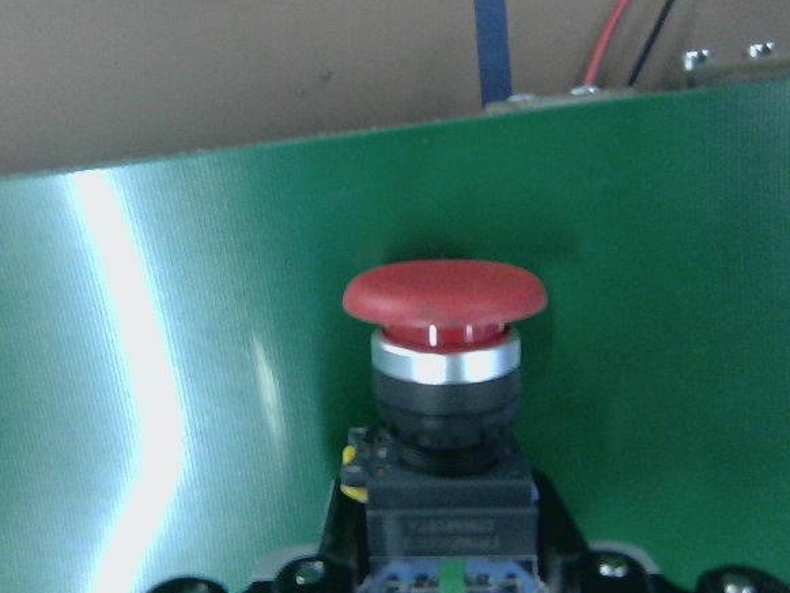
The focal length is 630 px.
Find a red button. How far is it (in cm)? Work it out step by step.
Location: (448, 306)
Edges: (344, 306), (544, 306)
Size in pixels = 544 − 344 = 200 px
Actual size ≈ 4.1 cm
Depth = focal length × actual size ÷ size in pixels = 630 × 4.1 ÷ 200 = 12.9 cm
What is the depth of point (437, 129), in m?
0.141
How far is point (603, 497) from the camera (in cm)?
14.7
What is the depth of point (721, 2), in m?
0.205
